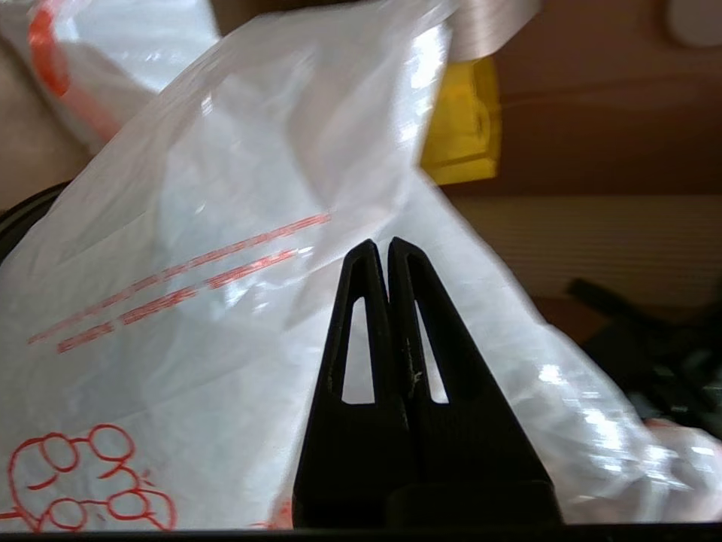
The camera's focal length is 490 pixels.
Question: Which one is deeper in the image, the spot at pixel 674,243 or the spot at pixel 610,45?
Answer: spot at pixel 610,45

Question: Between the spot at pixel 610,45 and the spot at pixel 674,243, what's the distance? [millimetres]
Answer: 360

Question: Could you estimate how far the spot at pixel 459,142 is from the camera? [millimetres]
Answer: 670

